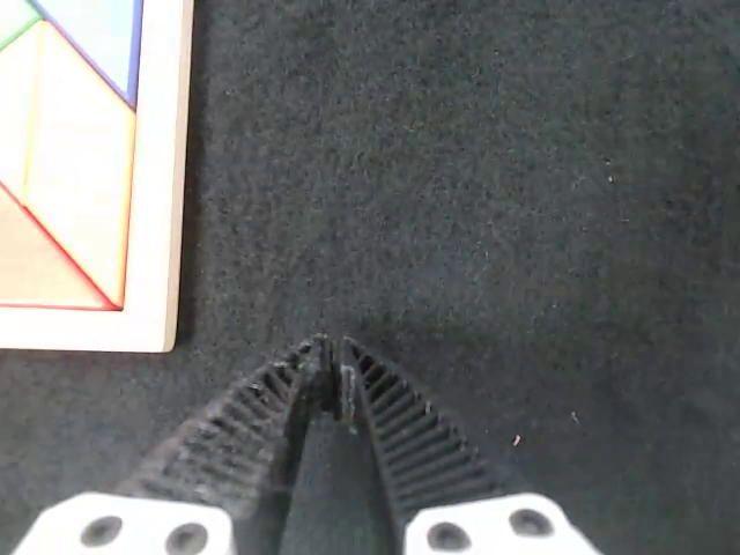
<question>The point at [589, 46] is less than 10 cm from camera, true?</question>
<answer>No</answer>
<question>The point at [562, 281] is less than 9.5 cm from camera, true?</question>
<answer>No</answer>
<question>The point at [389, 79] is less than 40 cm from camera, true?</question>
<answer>Yes</answer>
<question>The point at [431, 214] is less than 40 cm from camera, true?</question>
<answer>Yes</answer>
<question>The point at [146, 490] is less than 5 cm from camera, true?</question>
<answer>No</answer>
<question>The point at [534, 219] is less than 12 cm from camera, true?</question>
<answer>No</answer>
